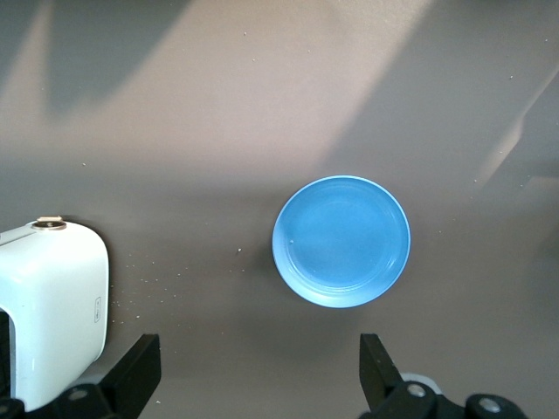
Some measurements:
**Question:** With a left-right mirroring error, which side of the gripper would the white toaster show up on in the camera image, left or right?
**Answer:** right

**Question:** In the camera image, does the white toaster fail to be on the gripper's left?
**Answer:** no

